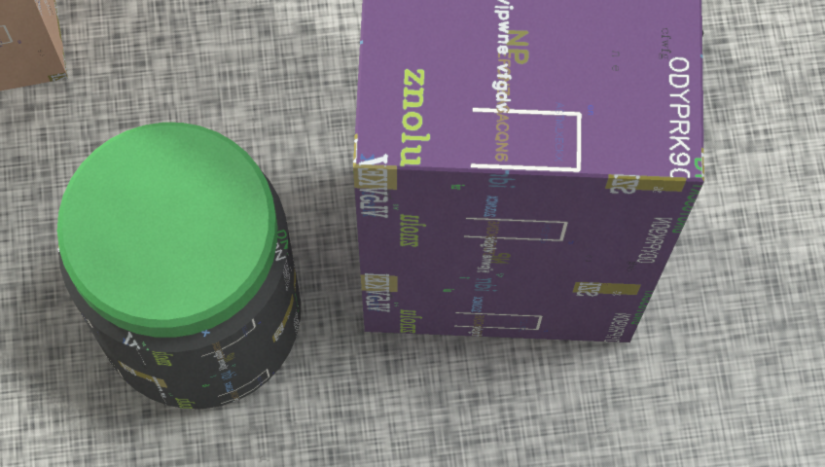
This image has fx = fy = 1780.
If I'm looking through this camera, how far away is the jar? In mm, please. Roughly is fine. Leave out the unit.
548
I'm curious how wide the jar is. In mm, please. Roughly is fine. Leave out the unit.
72
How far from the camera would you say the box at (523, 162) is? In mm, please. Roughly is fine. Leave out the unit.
490
